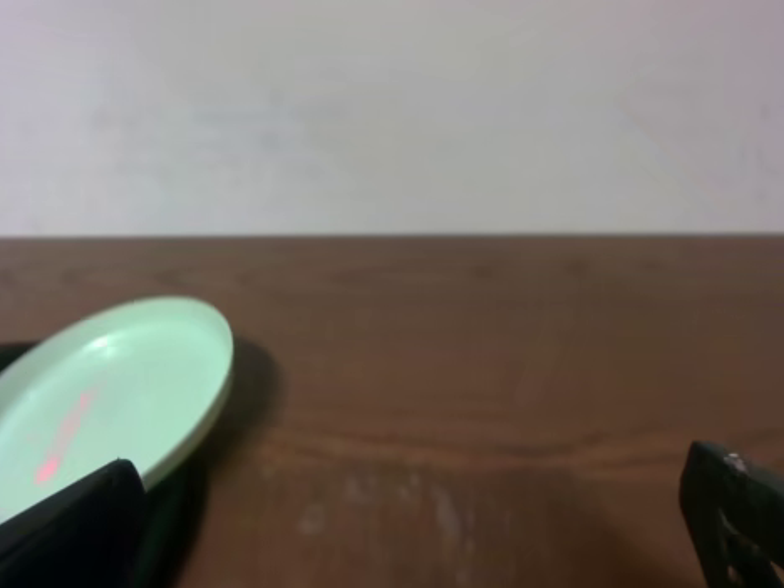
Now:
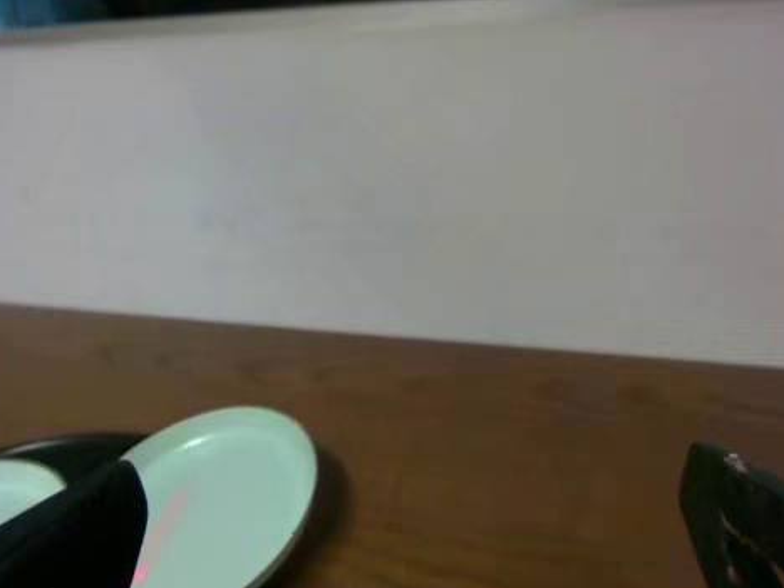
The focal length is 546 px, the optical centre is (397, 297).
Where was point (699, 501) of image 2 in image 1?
on the gripper
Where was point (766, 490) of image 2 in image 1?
on the gripper
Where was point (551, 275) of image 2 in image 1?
[483, 155]
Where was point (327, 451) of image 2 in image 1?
[255, 345]
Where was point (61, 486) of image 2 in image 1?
out of view
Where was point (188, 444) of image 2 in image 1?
[91, 347]
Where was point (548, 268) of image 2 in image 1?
[479, 147]
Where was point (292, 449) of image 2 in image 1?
[209, 336]
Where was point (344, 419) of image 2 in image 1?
[271, 314]
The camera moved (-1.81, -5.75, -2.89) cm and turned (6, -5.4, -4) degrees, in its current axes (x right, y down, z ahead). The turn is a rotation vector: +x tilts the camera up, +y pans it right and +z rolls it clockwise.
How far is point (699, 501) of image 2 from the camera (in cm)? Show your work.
In image 1: it moves with the camera, so can't triangulate
Estimated depth ≈ 9.0 cm
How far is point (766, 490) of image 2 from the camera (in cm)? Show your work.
In image 1: it moves with the camera, so can't triangulate
Estimated depth ≈ 7.5 cm
